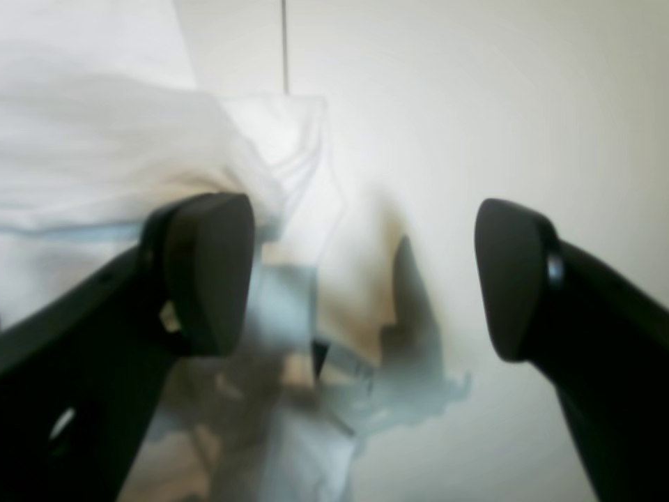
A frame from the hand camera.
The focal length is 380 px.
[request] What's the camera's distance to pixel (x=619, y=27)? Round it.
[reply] About 17 cm.
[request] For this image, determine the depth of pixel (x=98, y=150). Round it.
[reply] I'd estimate 15 cm.
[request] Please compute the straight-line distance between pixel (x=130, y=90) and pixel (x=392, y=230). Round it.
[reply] Around 12 cm, point to point.
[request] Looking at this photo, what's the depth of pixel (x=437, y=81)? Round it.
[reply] I'd say 16 cm.
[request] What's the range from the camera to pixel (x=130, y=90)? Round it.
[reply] I'd estimate 15 cm.
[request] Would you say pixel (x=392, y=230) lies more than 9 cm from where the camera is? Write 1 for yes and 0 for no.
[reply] 1
